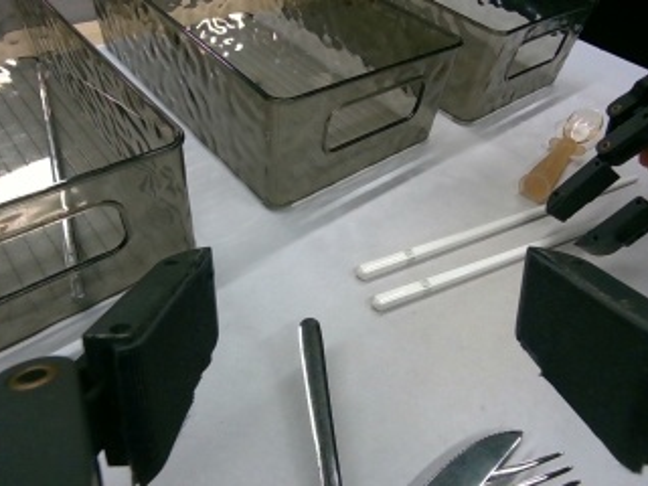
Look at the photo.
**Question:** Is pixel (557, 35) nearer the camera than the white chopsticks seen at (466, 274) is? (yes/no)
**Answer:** No

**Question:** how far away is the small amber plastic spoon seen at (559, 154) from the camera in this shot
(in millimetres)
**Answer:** 324 millimetres

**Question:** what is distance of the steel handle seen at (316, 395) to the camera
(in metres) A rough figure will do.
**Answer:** 0.18 metres

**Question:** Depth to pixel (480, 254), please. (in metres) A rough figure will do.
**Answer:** 0.27 metres

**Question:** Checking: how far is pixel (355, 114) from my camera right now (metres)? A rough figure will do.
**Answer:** 0.35 metres

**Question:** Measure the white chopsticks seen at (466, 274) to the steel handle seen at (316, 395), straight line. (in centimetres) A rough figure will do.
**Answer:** 12 centimetres

